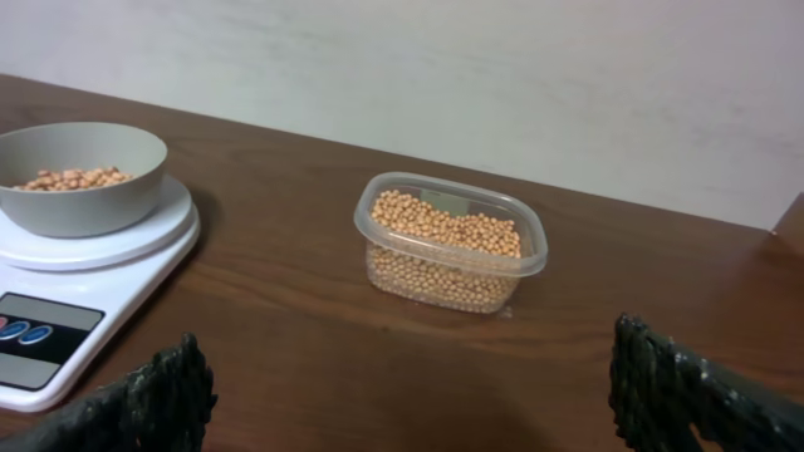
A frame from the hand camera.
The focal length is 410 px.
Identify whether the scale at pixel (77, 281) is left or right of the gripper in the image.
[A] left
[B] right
[A] left
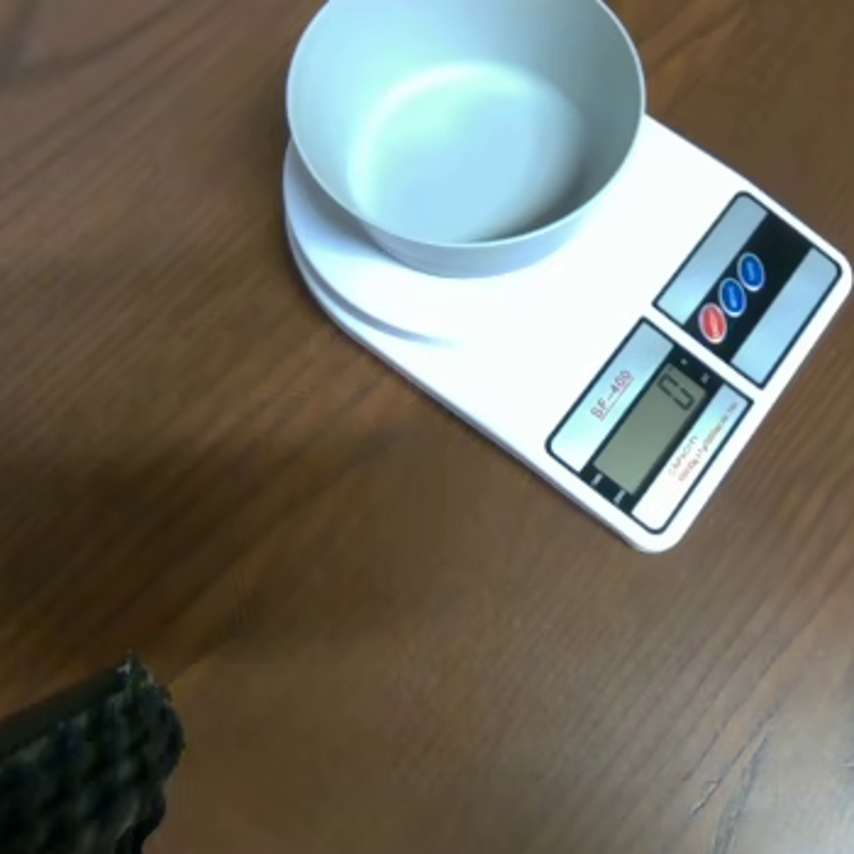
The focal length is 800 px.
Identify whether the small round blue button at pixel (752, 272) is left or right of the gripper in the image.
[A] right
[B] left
[A] right
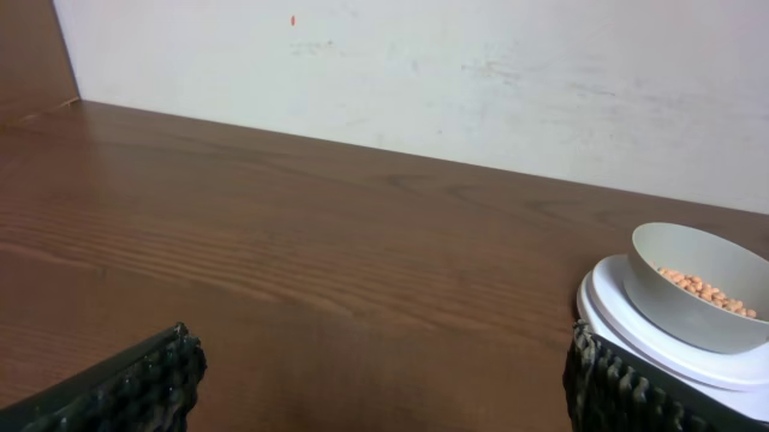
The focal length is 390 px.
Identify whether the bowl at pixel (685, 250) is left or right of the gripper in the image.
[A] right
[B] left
[A] right
